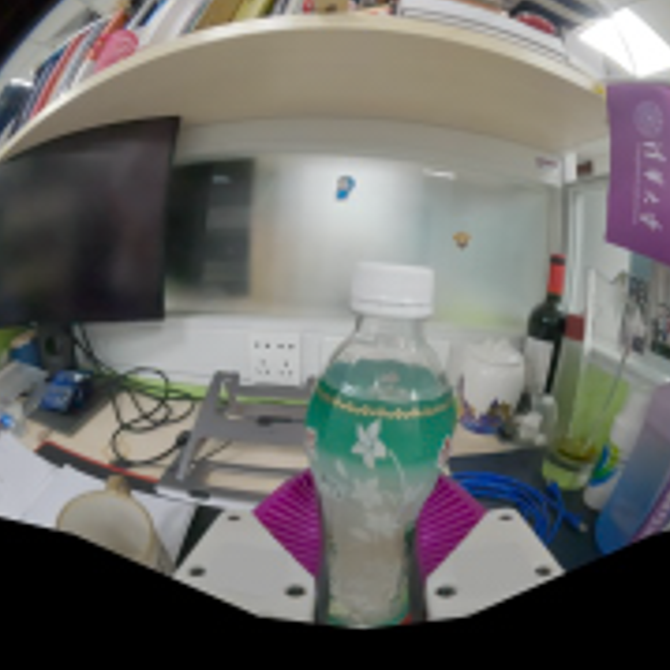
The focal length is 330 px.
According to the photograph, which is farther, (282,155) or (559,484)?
(282,155)

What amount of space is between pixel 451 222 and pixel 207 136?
42.1cm

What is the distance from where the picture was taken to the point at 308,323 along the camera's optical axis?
49.8 centimetres

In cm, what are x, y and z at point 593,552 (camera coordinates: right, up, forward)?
(25.0, -22.2, 18.5)

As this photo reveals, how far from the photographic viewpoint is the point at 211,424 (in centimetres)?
37.9

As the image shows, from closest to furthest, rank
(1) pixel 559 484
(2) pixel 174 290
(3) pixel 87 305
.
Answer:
(1) pixel 559 484 → (3) pixel 87 305 → (2) pixel 174 290

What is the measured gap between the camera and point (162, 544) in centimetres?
15.8

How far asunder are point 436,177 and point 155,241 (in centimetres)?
43.8

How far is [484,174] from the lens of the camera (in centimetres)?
44.6

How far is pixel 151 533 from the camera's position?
151 mm

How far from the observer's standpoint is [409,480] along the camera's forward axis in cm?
9.5

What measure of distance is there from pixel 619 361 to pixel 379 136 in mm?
455

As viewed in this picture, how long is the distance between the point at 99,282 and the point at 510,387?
2.056 feet

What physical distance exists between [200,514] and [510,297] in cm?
55.7

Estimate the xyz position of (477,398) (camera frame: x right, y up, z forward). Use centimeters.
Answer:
(19.4, -8.8, 41.5)

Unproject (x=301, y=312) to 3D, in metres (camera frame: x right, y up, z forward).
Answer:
(-0.054, 0.036, 0.520)

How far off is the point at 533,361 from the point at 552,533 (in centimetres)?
27.9

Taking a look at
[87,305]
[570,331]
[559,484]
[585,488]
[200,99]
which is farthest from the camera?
[87,305]

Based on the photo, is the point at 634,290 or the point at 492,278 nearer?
the point at 634,290

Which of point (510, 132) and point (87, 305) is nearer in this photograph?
point (510, 132)

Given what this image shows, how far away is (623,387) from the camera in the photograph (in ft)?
0.905

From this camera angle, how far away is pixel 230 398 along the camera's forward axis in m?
0.436

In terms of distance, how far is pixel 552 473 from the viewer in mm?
320
